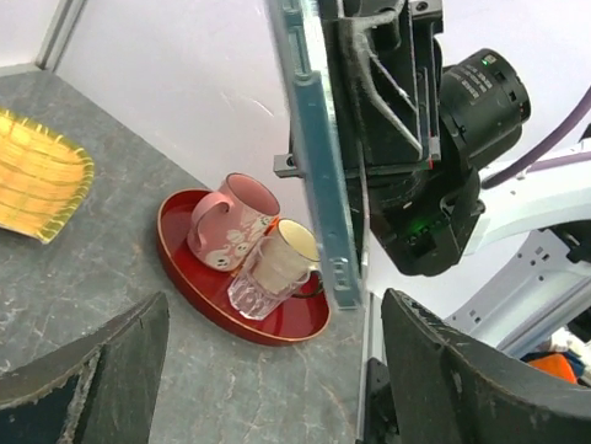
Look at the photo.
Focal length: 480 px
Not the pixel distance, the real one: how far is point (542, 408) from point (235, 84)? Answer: 82.9 cm.
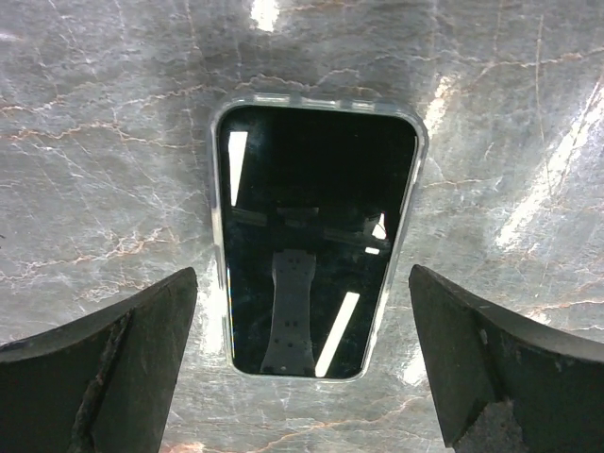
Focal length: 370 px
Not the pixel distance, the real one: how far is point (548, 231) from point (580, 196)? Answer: 1.8 cm.
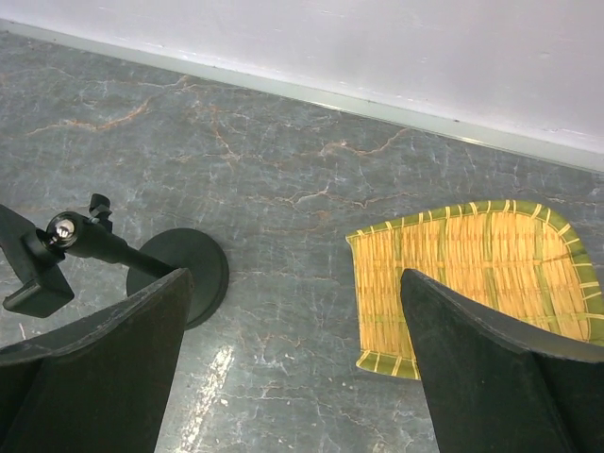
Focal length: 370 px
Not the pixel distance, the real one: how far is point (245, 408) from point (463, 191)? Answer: 31.5 cm.
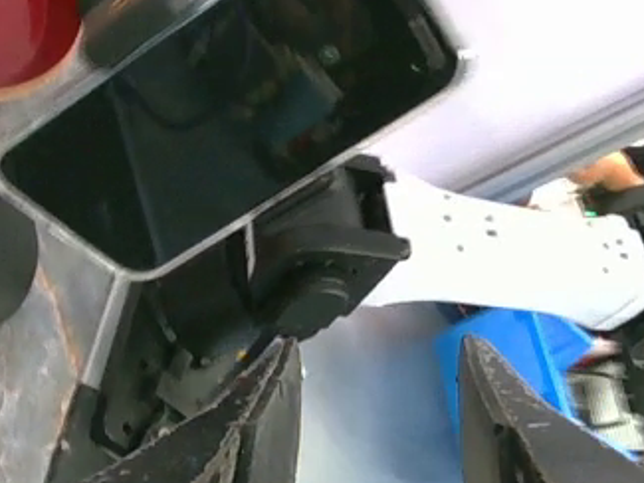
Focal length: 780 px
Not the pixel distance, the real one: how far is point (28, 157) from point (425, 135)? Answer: 53.8 cm.
